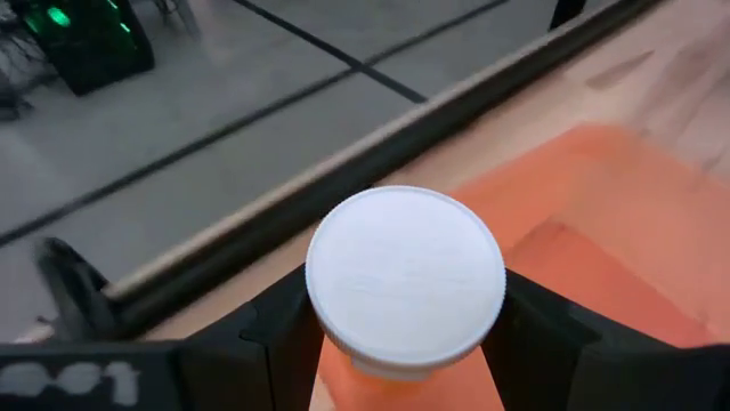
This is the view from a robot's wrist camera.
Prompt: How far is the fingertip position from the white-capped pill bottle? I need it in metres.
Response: Roughly 0.028 m.

